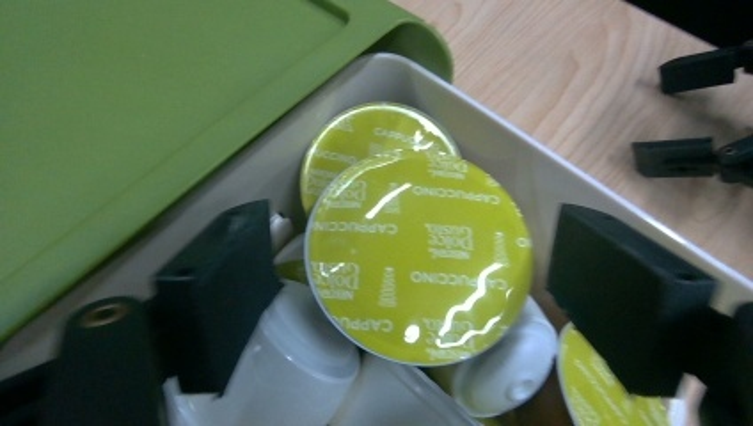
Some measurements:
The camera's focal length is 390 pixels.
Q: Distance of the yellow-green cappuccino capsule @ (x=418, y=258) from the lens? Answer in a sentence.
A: The scene depth at the yellow-green cappuccino capsule @ (x=418, y=258) is 88 millimeters.
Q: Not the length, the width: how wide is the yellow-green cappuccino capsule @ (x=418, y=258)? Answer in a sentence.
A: The breadth of the yellow-green cappuccino capsule @ (x=418, y=258) is about 53 millimeters.
